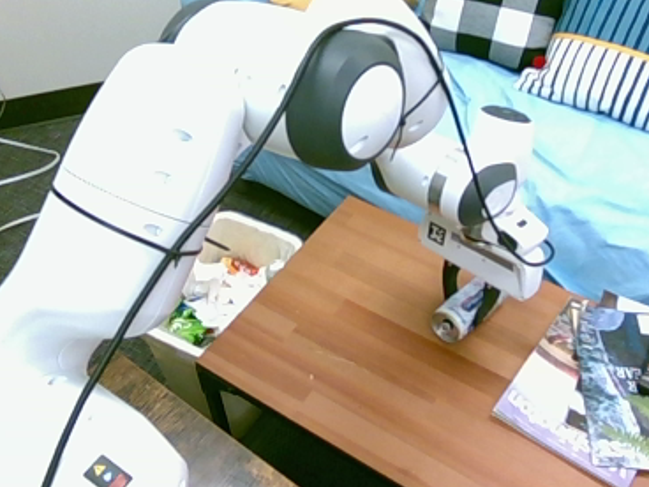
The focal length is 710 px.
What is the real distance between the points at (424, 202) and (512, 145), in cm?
13.1
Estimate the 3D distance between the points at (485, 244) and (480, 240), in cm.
1.0
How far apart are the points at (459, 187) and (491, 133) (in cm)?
8.8
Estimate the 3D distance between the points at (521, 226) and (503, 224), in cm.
2.5
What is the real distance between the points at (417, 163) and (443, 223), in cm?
19.0
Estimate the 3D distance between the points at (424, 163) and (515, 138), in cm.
12.1
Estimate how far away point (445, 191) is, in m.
0.860
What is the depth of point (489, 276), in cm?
101.5
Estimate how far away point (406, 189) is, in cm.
89.9
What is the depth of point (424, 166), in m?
0.876
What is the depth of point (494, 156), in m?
0.866
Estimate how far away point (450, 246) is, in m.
1.051
